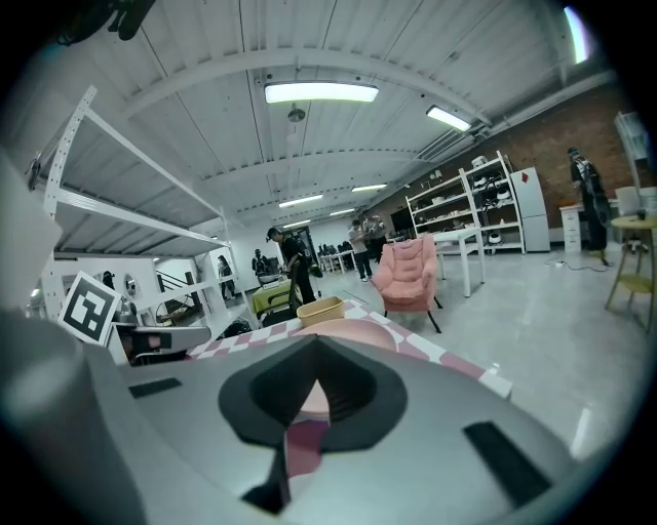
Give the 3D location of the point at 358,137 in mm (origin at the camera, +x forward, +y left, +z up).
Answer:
(2399, -734, 2329)

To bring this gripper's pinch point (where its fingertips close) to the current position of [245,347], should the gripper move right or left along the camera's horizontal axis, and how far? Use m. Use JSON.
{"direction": "left", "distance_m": 0.243}

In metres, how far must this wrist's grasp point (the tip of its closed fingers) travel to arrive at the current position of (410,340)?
0.304

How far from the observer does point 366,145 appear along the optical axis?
2.673 meters

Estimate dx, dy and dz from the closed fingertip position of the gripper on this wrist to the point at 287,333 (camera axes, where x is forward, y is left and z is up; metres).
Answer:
(0.391, 0.101, -0.193)

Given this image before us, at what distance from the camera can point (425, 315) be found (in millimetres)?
1542

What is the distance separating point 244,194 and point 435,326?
4296 mm

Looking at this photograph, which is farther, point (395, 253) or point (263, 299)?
point (263, 299)

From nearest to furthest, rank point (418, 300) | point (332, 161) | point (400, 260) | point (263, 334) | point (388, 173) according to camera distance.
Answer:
point (263, 334) → point (418, 300) → point (400, 260) → point (332, 161) → point (388, 173)

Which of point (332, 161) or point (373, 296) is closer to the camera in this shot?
point (373, 296)

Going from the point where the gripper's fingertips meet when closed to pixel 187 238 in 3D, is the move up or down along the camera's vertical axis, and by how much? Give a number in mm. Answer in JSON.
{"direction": "up", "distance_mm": 247}

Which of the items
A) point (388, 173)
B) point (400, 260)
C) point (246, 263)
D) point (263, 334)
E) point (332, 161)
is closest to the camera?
point (263, 334)

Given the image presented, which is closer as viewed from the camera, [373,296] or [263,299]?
[263,299]

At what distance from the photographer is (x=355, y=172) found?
3880 millimetres

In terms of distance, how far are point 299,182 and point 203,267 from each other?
2.983m

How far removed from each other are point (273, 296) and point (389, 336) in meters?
1.758

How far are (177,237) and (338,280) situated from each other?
4.080 m

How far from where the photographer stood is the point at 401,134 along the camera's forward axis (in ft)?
7.910

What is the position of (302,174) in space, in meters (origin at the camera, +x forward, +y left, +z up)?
(3.335, 0.404, 2.045)

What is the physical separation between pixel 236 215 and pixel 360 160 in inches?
146.41

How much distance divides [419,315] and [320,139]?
10.077 feet

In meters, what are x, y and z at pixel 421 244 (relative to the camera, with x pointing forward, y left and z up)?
(1.609, -1.185, 0.204)

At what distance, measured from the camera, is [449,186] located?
10.046 ft

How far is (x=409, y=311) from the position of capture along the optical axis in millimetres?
1306

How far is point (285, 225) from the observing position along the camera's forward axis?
5.589 meters

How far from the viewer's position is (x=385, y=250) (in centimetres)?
187.9

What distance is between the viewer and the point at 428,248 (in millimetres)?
1473
